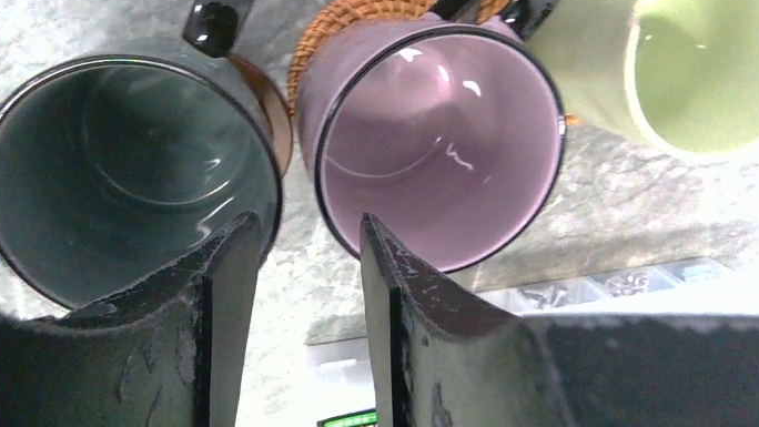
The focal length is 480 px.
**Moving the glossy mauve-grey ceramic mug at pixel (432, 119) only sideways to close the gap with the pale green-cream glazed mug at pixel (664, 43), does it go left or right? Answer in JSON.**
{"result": "right"}

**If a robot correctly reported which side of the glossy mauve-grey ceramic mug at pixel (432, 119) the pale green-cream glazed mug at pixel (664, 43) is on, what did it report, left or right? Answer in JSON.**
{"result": "right"}

